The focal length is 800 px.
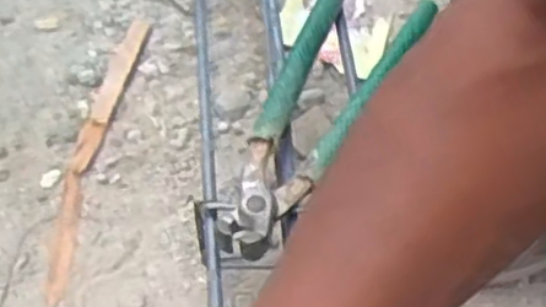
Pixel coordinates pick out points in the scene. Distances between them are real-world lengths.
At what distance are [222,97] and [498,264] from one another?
365 mm

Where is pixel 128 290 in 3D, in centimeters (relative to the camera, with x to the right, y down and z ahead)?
(-9.6, 9.1, 53.5)

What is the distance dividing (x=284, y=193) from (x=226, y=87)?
19.6 centimetres

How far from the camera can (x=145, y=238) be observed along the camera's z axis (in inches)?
22.14

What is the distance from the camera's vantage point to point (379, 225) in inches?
11.12

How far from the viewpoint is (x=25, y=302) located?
530 mm

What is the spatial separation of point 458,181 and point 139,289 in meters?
0.31

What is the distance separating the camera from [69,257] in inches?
21.52

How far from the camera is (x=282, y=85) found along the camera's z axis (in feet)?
1.64

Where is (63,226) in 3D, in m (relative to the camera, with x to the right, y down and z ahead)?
(-0.146, 0.051, 0.563)

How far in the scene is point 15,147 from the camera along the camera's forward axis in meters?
0.60

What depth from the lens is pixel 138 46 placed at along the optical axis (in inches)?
26.42

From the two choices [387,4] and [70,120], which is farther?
[387,4]

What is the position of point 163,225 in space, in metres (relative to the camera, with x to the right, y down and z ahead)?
(-0.077, 0.051, 0.570)

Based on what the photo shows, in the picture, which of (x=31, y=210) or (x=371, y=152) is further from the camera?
(x=31, y=210)

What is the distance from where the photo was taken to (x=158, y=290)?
1.754ft

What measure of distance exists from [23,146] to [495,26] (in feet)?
1.38

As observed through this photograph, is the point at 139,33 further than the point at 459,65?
Yes

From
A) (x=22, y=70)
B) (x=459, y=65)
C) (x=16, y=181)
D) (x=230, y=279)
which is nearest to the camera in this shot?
(x=459, y=65)

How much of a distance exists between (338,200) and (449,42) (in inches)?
2.81

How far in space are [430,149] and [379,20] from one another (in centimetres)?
41.4

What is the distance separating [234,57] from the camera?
2.189 feet

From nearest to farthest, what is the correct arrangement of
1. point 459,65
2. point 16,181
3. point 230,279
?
point 459,65
point 230,279
point 16,181
